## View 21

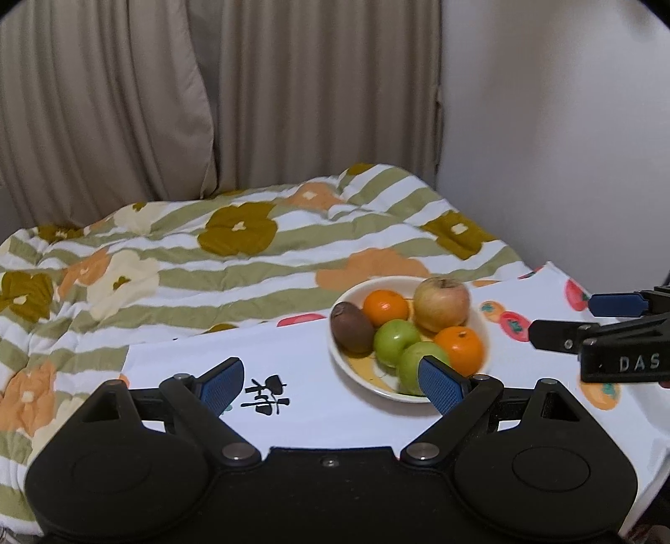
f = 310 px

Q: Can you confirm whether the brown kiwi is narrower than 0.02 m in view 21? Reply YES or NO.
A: NO.
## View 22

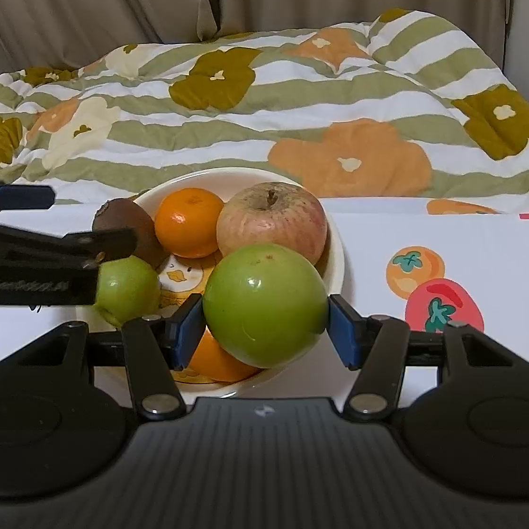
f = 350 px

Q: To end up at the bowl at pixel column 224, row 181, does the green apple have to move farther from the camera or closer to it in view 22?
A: Farther.
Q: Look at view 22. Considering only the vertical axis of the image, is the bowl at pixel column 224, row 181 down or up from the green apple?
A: Up.
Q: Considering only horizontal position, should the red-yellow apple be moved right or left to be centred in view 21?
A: Left.
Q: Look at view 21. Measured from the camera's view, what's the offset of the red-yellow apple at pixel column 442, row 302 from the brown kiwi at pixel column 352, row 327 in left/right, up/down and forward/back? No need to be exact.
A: 0.11 m to the right, 0.02 m up, 0.01 m forward.
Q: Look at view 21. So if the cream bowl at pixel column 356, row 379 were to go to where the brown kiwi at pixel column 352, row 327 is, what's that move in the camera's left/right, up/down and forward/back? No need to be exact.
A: 0.00 m to the left, 0.05 m up, 0.03 m forward.
